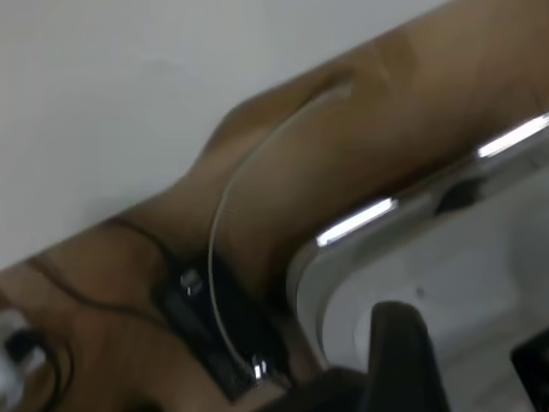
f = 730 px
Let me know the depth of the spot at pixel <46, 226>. In camera coordinates, the spot at pixel <46, 226> has a depth of 416 millimetres.
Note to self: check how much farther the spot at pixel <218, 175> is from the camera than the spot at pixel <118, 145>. Relative to the camera, the spot at pixel <218, 175> is deeper than the spot at pixel <118, 145> by 259 millimetres.
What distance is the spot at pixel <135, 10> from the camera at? The distance between the lens and the spot at pixel <135, 10> is 412 millimetres.
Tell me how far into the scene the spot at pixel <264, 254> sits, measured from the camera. The spot at pixel <264, 254> lies at roughly 692 millimetres from the camera.
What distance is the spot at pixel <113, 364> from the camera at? Measured from the camera, the spot at pixel <113, 364> is 696 millimetres away.
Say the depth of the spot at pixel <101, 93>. The estimated depth of the spot at pixel <101, 93> from the camera is 413 millimetres.
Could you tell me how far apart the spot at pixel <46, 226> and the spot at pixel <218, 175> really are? Between the spot at pixel <46, 226> and the spot at pixel <218, 175>, the distance is 274 millimetres.
